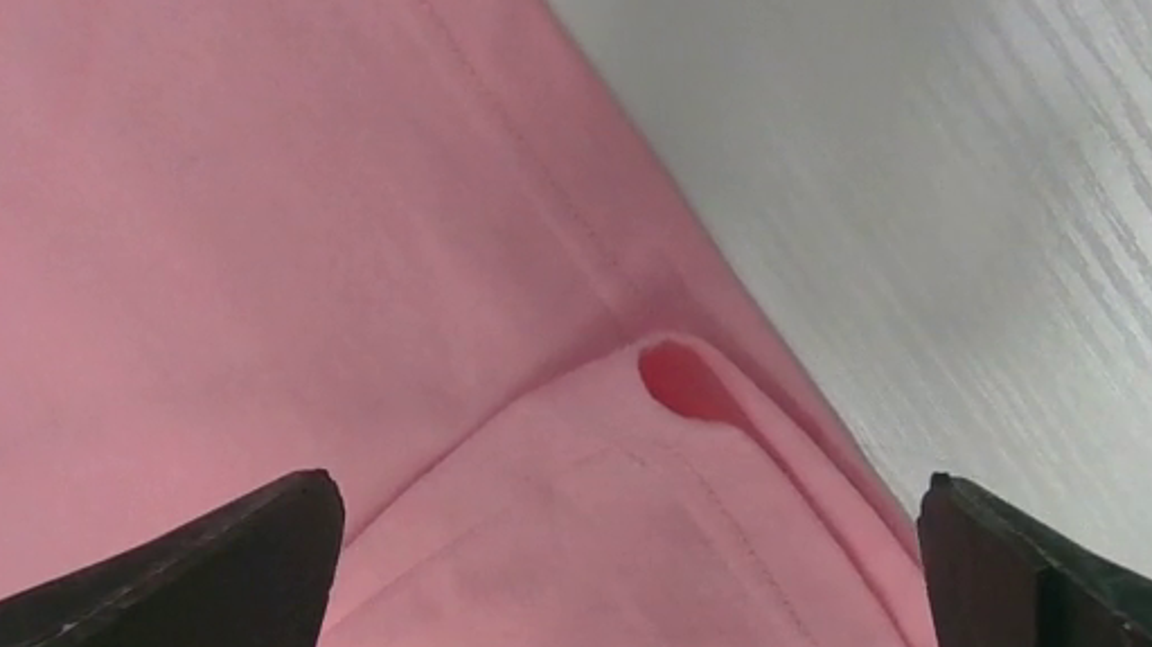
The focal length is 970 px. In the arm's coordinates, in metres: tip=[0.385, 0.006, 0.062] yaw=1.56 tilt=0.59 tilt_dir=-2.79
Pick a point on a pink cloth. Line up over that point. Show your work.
Pink cloth: pixel (197, 217)
Spot straight below the gripper: (681, 400)
Gap right in the picture ≈ -0.103 m
Gap up in the picture ≈ 0.034 m
Picture right, in the arm's axes = (cos(yaw), sin(yaw)) = (cos(1.56), sin(1.56)) = (0.011, 1.000)
Picture up, in the arm's axes = (-sin(yaw), cos(yaw)) = (-1.000, 0.011)
Move = gap right * picture right + gap up * picture up = -0.103 * (0.011, 1.000) + 0.034 * (-1.000, 0.011) = (-0.035, -0.103) m
Goal = tip + move = (0.385, 0.006) + (-0.035, -0.103) = (0.350, -0.097) m
Length of the move = sqrt((-0.035)^2 + (-0.103)^2) = 0.109 m
Already lined up (within 0.02 m)? 0.109 >= 0.02, so no
